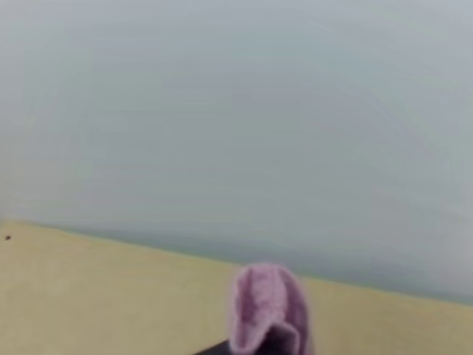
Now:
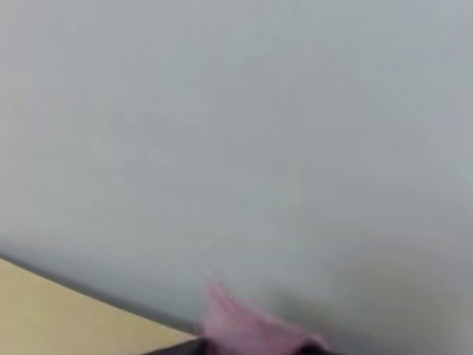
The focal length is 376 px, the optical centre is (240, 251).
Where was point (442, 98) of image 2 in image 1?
[356, 120]
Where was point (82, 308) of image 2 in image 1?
[180, 261]
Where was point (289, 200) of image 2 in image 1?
[294, 179]
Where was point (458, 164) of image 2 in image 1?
[371, 148]
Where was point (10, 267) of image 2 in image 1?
[126, 245]
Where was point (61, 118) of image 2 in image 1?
[175, 148]
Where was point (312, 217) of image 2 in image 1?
[306, 186]
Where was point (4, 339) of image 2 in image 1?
[134, 283]
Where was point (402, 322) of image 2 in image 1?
[367, 245]
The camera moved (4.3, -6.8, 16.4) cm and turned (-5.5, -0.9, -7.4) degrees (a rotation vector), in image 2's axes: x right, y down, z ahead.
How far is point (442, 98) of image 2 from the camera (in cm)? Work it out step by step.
In image 1: (356, 120)
Lens distortion: too large to triangulate
Depth by eye ≈ 11.7 cm
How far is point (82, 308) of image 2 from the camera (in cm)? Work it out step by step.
In image 1: (180, 261)
Lens distortion: too large to triangulate
Depth by eye ≈ 21.1 cm
